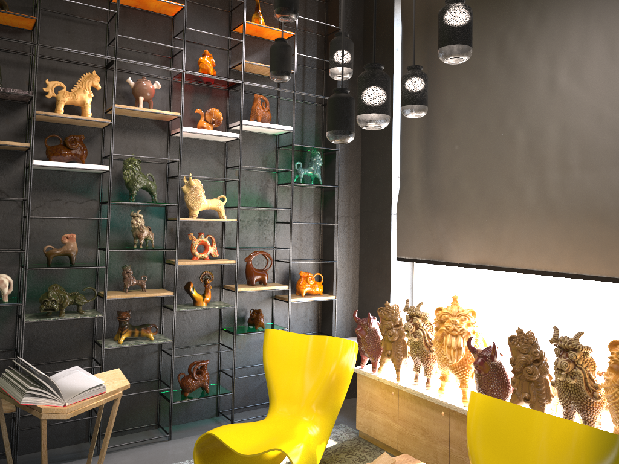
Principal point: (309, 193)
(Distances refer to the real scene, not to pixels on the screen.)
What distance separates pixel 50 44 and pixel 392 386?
3.39m

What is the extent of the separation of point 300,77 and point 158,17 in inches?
53.9

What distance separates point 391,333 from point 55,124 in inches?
110

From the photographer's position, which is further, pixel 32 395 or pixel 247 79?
pixel 247 79

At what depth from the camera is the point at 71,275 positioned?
3824mm

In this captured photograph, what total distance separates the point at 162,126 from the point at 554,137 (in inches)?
113

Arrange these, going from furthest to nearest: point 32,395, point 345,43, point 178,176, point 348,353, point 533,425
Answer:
point 178,176, point 348,353, point 32,395, point 345,43, point 533,425

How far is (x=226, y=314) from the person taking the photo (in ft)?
14.7

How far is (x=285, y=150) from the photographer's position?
485 centimetres

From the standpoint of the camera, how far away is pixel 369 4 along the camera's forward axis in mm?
5117

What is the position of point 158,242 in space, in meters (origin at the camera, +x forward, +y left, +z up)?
(4.18, 1.18, -0.39)

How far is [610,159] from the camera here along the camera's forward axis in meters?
3.17

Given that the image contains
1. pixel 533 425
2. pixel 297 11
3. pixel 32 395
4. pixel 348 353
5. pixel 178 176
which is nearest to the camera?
pixel 533 425

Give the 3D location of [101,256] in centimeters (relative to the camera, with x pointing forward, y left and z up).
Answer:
(394, 153, -47)

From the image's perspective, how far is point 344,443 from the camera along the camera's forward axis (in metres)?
3.90

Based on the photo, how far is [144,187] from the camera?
3.94 meters

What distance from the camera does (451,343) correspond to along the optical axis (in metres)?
3.19

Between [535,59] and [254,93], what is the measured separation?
7.09 feet

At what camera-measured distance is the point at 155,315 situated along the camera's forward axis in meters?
4.15

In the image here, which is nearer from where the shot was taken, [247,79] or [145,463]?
[145,463]

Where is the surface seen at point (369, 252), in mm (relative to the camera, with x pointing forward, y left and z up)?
(4940, -550, -545)

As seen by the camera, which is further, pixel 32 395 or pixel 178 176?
pixel 178 176

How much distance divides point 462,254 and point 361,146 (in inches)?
61.2
